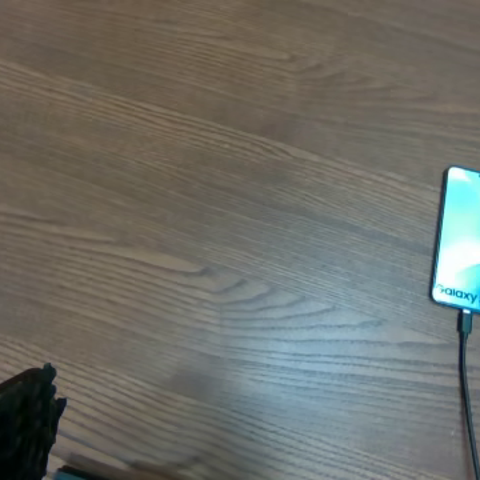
**how far is the hand from the phone at the finger tips
[cm] No need to be exact.**
About 43 cm

